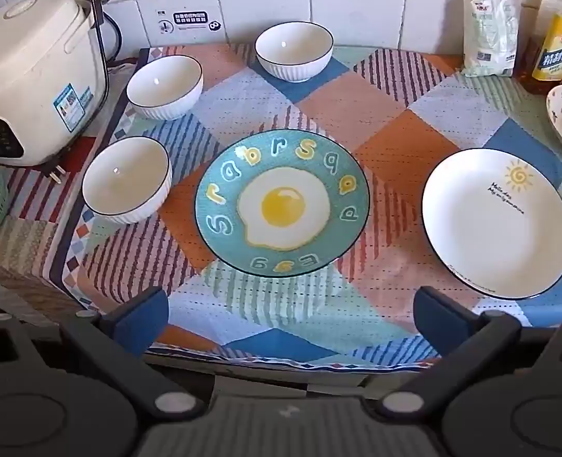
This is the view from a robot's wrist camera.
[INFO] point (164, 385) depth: 0.067 meters
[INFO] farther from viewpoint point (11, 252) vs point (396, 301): point (11, 252)
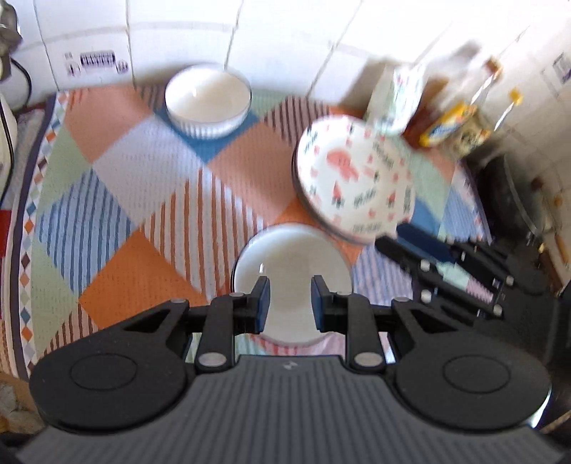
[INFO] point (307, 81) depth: 0.407 meters
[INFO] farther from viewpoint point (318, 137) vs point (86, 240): point (318, 137)
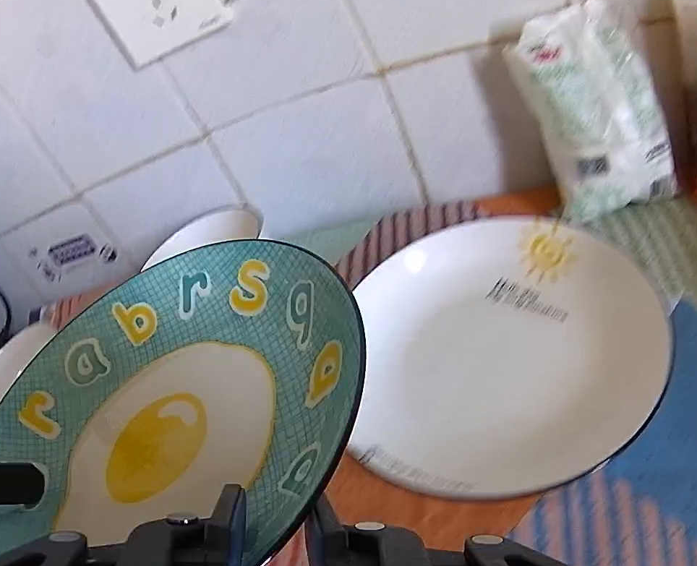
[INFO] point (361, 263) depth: 0.426 meters
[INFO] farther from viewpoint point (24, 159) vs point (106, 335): point (24, 159)
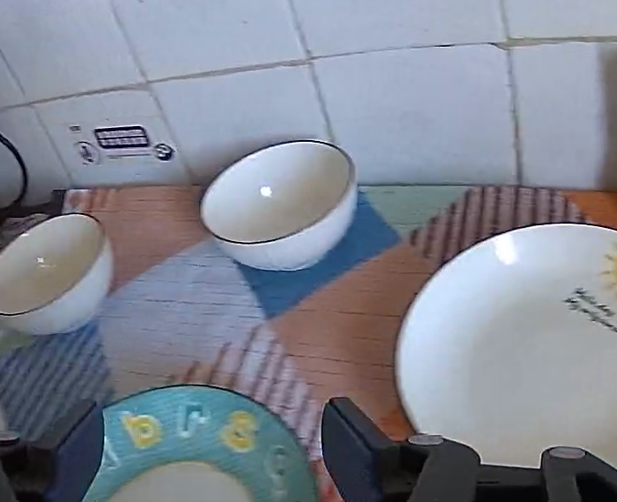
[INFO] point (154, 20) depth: 0.493 meters
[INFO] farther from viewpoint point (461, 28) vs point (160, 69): point (160, 69)
